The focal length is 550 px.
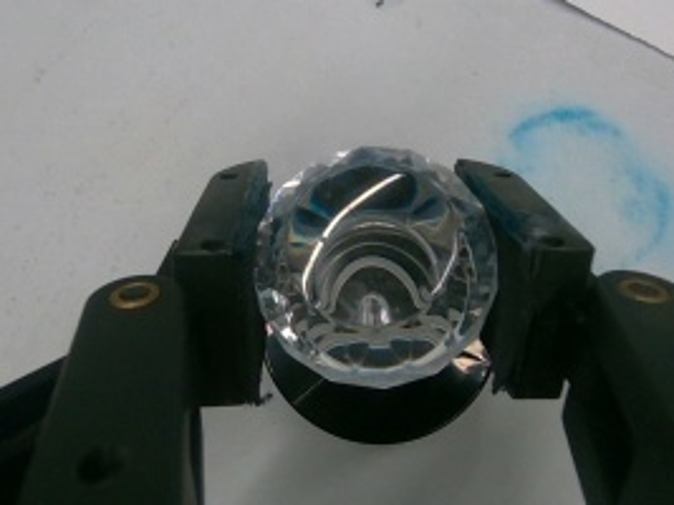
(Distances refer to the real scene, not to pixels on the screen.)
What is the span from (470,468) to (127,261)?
10.4 centimetres

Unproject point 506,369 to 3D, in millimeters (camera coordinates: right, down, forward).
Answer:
(28, 20, 91)

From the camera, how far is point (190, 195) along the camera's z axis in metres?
0.155

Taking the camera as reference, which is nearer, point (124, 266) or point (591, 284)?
point (591, 284)

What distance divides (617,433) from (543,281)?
23 mm

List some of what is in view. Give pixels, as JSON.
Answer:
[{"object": "stamp", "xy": [377, 266]}]

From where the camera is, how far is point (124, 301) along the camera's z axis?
0.076 metres

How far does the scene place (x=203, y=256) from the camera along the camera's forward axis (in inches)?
3.14

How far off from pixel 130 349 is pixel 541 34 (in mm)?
150

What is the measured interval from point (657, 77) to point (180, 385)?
0.518ft

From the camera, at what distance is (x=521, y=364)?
0.088 meters

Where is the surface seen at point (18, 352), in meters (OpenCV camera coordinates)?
(-0.086, 0.027, 0.146)

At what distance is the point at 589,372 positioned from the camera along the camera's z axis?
0.260 feet

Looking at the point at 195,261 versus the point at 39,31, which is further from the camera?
the point at 39,31

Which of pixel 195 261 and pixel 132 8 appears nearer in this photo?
pixel 195 261

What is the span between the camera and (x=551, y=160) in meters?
0.150

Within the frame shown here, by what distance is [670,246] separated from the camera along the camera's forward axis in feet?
0.464

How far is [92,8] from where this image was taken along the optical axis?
0.583 ft
